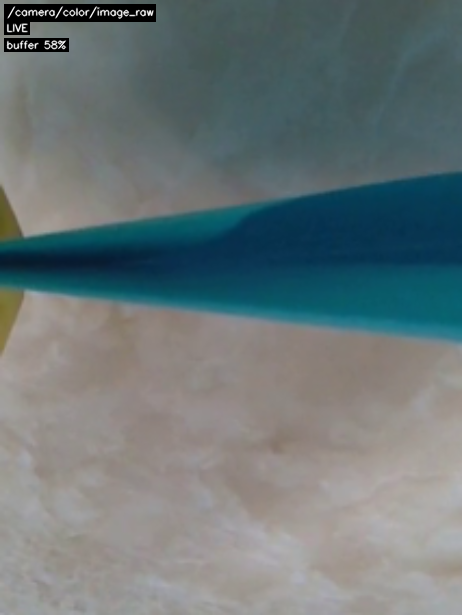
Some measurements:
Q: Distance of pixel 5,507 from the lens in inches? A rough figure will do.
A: Roughly 13 inches from the viewpoint.
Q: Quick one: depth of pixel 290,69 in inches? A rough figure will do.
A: I'd say 5 inches.
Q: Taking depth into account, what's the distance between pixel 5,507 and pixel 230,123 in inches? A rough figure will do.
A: The distance is about 11 inches.
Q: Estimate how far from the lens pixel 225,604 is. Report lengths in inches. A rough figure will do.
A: Approximately 16 inches.
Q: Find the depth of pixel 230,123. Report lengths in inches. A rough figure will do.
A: Estimated at 6 inches.
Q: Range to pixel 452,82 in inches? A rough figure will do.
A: Looks like 5 inches.
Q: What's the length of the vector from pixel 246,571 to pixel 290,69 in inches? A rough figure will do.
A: approx 12 inches
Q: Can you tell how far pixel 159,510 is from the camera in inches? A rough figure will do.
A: That's 12 inches.
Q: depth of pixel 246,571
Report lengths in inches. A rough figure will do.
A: About 14 inches from the camera.
